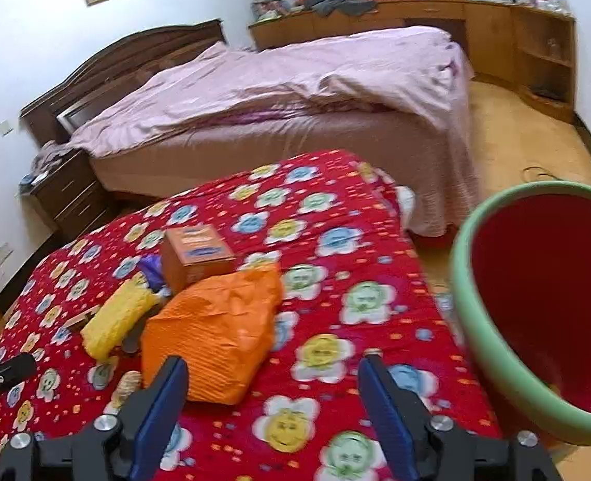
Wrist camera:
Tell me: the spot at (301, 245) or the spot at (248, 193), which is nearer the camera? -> The spot at (301, 245)
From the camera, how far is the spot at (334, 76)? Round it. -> Approx. 80 cm
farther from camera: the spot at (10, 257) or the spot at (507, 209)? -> The spot at (10, 257)
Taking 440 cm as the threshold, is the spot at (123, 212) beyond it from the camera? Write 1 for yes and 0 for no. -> 0
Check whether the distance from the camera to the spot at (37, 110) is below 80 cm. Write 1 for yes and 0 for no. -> 0
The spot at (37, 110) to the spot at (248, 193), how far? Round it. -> Approx. 209 cm
